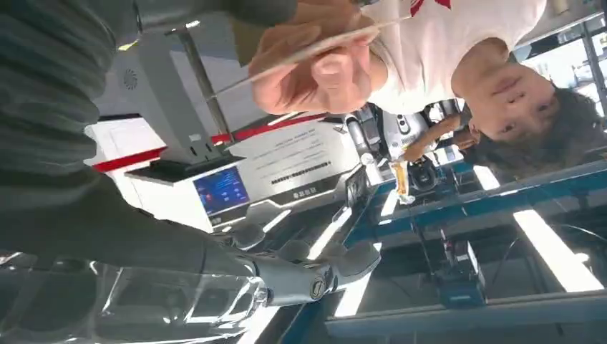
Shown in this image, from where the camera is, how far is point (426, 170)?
194.8 centimetres

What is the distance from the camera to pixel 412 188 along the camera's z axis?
78.32 inches

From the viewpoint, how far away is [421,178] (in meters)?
1.96

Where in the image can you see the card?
[244,78]

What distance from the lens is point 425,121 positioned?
72.55 inches

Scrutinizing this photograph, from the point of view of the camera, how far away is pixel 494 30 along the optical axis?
0.67 metres

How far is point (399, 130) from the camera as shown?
1.85 meters

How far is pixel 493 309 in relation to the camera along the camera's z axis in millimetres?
1882

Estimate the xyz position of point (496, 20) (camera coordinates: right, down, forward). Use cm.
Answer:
(41.3, -33.2, 66.0)

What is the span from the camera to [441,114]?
185.9 cm
